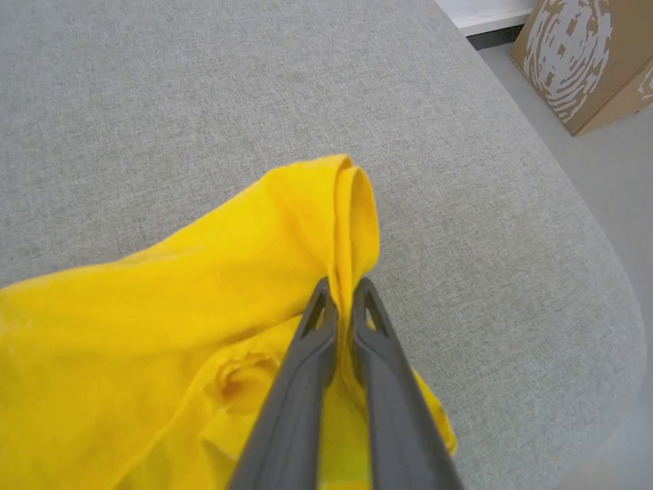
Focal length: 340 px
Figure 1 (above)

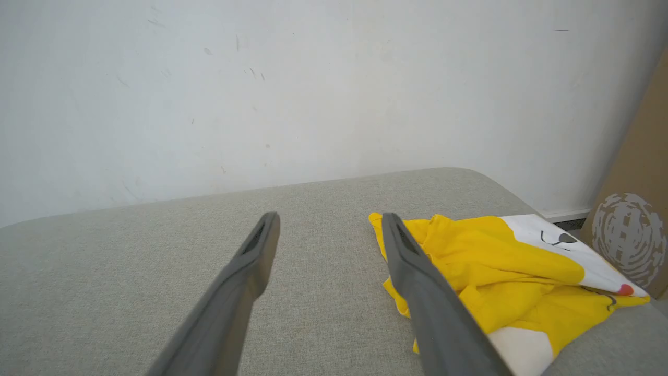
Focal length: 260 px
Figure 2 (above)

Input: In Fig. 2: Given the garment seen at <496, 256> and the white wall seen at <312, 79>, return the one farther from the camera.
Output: white wall
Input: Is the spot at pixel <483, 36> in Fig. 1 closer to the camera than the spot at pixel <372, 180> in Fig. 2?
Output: No.
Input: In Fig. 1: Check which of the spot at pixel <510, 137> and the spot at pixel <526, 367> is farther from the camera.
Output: spot at pixel <510, 137>
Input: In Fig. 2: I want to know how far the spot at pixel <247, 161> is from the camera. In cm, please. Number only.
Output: 63.9
